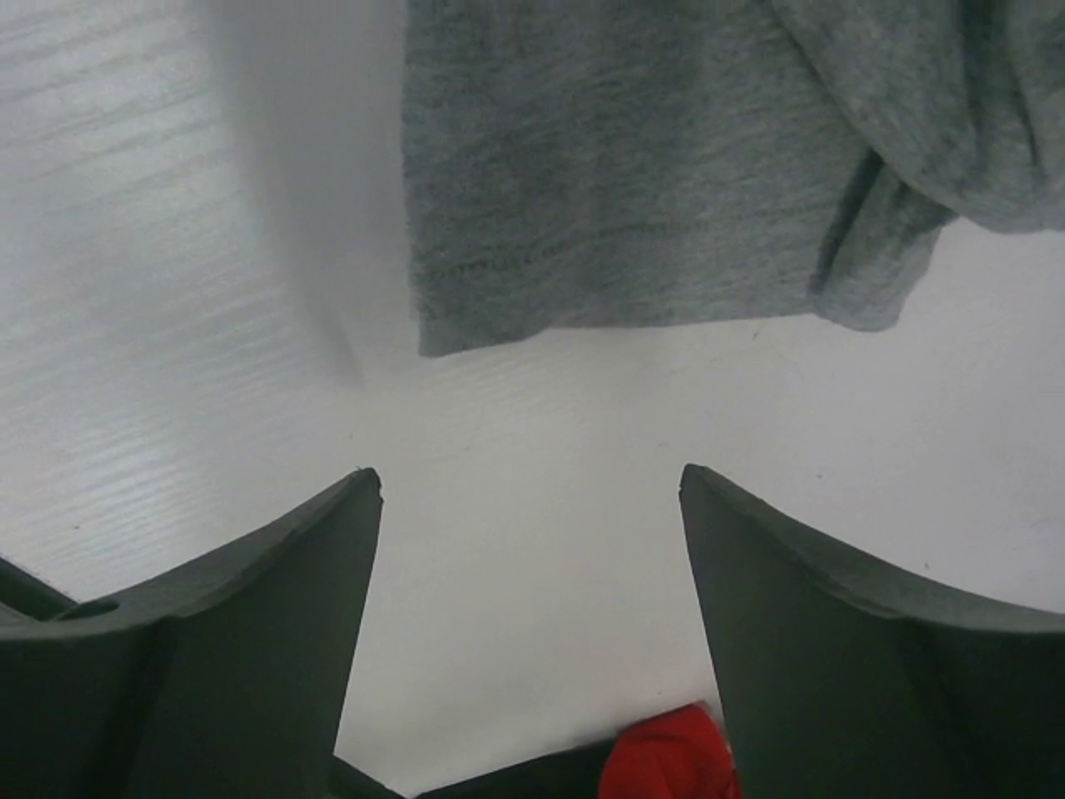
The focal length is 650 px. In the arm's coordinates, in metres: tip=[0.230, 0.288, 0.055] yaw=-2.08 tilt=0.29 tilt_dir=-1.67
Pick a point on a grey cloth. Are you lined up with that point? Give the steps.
Grey cloth: pixel (668, 162)
Going straight down, the gripper lands at: (491, 375)
Offset right in the picture ~ 0.043 m
Offset up in the picture ~ 0.055 m
Picture right, in the arm's axes = (cos(yaw), sin(yaw)) = (cos(-2.08), sin(-2.08)) = (-0.487, -0.873)
Picture up, in the arm's axes = (-sin(yaw), cos(yaw)) = (0.873, -0.487)
Move = offset right * picture right + offset up * picture up = 0.043 * (-0.487, -0.873) + 0.055 * (0.873, -0.487) = (0.027, -0.064) m
Goal = tip + move = (0.230, 0.288) + (0.027, -0.064) = (0.257, 0.224) m
Distance to move = sqrt(0.027**2 + (-0.064)**2) = 0.069 m
Lined up (within 0.02 m)? 0.069 >= 0.02, so no
